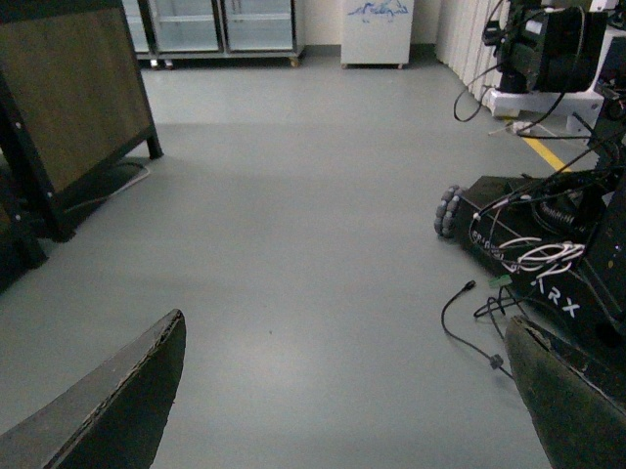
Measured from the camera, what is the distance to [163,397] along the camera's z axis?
0.286 ft

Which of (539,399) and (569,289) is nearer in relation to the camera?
(539,399)

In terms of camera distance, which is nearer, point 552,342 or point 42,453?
point 42,453

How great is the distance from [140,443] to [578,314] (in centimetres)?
80.8

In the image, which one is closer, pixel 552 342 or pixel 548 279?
pixel 552 342

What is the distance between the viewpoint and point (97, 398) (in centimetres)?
6.8

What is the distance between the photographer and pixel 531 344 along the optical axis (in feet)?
0.29

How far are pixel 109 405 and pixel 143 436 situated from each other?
0.055 feet

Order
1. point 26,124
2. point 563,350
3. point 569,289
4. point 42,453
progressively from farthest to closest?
point 26,124 → point 569,289 → point 563,350 → point 42,453

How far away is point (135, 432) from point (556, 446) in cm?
8.7

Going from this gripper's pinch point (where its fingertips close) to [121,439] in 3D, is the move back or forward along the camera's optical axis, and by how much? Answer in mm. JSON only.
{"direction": "back", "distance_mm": 28}

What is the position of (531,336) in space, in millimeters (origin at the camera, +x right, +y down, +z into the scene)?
(50, 22, 89)

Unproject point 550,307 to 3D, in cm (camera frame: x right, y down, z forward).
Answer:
(46.5, 13.4, 75.9)

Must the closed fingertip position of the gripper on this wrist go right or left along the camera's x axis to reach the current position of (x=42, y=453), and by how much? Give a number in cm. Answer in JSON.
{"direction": "left", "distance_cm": 4.8}

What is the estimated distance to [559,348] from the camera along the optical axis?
8.3cm

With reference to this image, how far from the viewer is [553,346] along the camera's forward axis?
0.272 ft

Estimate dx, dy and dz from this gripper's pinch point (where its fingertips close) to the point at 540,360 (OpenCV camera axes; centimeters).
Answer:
(4.2, 0.4, -1.5)

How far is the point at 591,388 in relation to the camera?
7.2 cm

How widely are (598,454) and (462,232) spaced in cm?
100.1

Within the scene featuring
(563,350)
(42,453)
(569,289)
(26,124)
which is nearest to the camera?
(42,453)

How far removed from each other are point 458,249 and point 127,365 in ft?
3.54

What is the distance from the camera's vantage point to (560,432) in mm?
80

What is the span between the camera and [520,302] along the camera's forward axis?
856 mm

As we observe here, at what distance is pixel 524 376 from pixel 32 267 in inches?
49.99

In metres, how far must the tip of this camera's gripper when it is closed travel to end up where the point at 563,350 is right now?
0.05

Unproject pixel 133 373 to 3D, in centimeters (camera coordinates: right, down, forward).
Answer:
(-3.5, 2.6, 7.5)

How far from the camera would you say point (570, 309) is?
0.71 m
